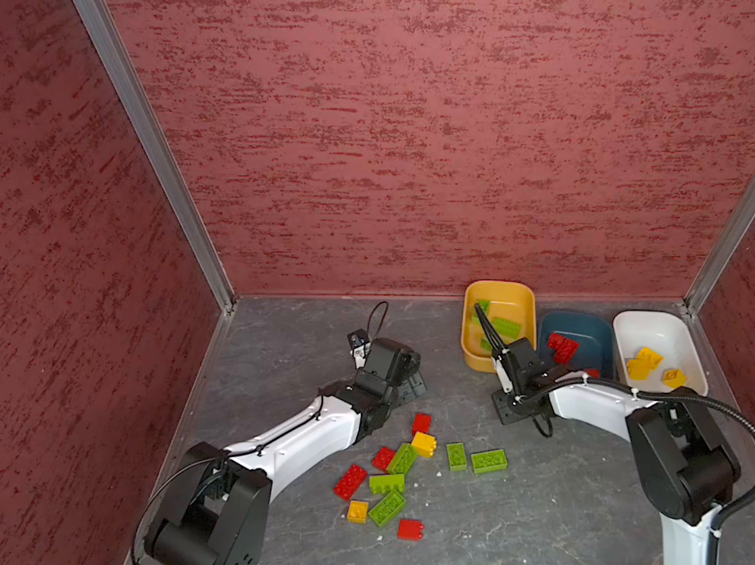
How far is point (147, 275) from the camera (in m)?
0.940
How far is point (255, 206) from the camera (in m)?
1.064
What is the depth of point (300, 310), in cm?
121.9
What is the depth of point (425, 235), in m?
1.119
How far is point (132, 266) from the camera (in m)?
0.898
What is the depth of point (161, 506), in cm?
47.1
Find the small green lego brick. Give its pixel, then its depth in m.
(457, 455), 0.947 m
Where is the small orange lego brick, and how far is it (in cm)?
(357, 512), 88.3 cm
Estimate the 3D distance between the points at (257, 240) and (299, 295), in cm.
18.4
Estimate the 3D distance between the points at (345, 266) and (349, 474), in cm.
51.9
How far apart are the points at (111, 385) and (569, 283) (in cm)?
100.1
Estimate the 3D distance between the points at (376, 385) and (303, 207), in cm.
54.2
